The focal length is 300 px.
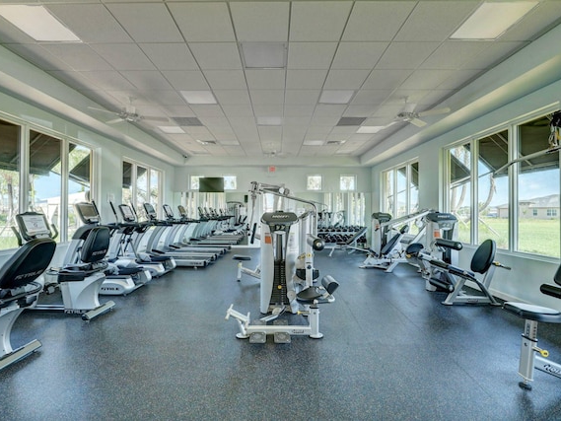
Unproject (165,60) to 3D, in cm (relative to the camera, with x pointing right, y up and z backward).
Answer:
(-146, 189, -369)

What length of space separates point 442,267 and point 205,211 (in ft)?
24.9

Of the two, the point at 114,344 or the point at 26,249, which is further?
the point at 114,344

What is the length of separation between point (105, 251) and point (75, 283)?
1.52 feet

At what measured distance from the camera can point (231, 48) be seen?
3425 mm

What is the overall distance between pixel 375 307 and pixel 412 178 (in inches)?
193

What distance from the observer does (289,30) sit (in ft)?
10.2

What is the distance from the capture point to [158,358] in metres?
2.45

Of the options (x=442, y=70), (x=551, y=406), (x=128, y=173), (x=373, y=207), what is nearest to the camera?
(x=551, y=406)

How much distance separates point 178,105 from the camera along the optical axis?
205 inches

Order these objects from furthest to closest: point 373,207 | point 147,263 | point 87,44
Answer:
1. point 373,207
2. point 147,263
3. point 87,44

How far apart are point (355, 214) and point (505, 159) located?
601 cm

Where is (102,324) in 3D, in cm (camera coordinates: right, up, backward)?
(-194, -124, -315)

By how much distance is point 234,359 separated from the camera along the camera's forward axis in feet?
8.04

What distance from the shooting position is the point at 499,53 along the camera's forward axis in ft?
11.9

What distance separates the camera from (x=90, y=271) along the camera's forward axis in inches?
130

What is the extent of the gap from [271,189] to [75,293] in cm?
283

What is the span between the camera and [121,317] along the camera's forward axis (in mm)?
3364

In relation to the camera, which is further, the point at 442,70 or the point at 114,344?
the point at 442,70

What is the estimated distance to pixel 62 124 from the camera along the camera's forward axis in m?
5.06

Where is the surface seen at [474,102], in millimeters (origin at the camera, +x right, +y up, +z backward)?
(2773, 1551, -4323)

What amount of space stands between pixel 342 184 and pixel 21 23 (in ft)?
29.3
